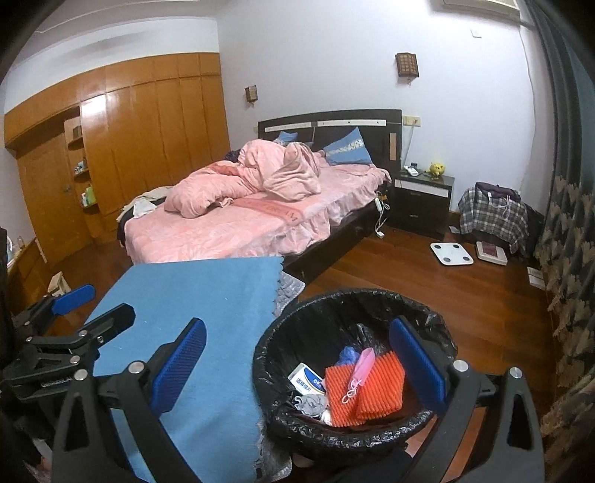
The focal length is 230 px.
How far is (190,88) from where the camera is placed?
2.548m

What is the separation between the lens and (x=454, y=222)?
5.547 feet

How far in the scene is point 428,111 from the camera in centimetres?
147.2

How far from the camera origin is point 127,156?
2266mm

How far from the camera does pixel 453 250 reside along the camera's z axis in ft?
4.756

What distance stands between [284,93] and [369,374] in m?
3.000

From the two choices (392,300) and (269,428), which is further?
(392,300)

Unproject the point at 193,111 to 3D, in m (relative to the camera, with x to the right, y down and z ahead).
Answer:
(-1.619, -2.216, 2.772)

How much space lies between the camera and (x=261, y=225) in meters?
1.032

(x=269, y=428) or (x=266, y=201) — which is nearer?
(x=269, y=428)

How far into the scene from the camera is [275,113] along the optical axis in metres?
2.592

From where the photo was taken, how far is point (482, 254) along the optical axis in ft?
4.287

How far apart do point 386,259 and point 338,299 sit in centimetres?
114.5

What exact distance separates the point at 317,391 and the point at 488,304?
1.209 m

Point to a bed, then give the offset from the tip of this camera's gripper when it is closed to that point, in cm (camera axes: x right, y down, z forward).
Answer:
[242, 227], offset (-25.5, -15.8, 89.4)

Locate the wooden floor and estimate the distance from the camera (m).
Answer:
[483,305], 0.969 m

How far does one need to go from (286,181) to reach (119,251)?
235.0cm

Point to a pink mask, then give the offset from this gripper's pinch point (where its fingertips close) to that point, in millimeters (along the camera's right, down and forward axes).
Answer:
(363, 366), offset (121, 175, 250)

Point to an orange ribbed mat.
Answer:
[366,390]

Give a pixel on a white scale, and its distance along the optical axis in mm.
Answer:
[452,253], 1408 mm

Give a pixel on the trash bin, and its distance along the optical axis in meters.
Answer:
(372,301), 0.467 meters

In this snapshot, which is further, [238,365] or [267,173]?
[267,173]

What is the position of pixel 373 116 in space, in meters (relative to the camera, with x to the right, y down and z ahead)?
(0.720, -1.310, 1.802)
